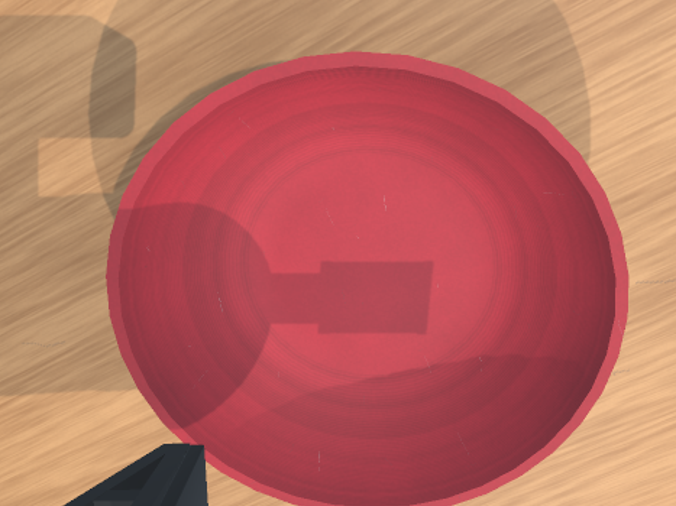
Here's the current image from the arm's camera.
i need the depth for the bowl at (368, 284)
20.3 cm.
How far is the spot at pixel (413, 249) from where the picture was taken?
19.8 cm.
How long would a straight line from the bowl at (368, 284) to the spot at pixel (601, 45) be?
8.5 cm.
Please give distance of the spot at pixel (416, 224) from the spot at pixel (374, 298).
2.5 cm.
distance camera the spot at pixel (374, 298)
20.5 cm.
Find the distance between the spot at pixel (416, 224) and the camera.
19.5 cm.
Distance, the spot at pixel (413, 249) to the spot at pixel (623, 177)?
5.8 cm.
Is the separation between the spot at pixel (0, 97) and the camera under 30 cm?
Yes.
